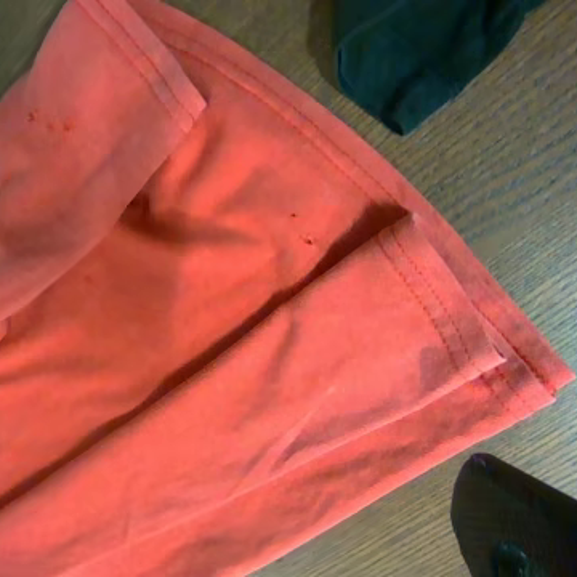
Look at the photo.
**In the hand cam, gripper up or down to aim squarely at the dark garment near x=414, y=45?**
Up.

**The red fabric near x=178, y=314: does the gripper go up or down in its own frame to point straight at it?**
Down.

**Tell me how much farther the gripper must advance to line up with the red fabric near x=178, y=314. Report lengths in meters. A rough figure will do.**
About 0.14 m.

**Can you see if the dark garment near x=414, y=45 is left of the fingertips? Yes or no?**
No.

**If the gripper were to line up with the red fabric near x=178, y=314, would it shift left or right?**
Left.

